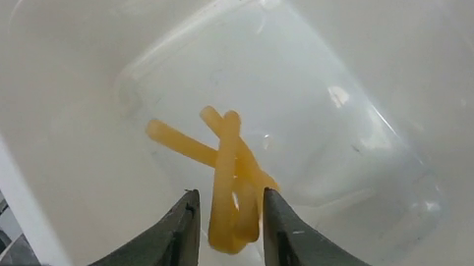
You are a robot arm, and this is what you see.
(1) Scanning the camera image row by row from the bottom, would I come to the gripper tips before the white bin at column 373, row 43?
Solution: yes
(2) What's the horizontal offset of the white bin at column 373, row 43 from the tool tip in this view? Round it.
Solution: right: 10 centimetres
